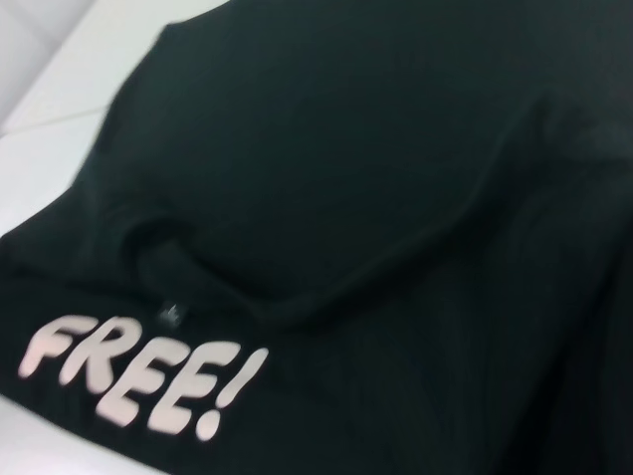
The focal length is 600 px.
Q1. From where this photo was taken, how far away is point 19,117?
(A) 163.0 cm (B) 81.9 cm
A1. B

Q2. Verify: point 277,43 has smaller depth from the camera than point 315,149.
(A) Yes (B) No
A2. B

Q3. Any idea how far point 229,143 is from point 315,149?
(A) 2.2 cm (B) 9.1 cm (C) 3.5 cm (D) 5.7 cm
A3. B

